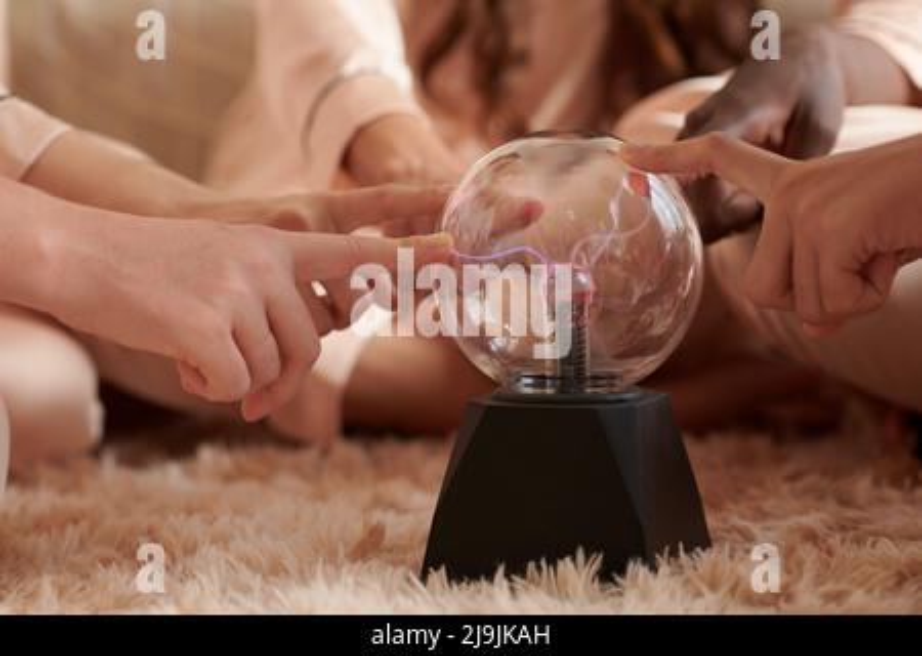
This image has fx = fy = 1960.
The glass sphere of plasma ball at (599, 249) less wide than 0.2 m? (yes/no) yes
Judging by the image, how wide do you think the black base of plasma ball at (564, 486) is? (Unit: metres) 0.115 m
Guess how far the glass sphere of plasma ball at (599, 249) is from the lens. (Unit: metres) 0.920 m
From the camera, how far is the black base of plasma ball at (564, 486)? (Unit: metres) 0.885 m
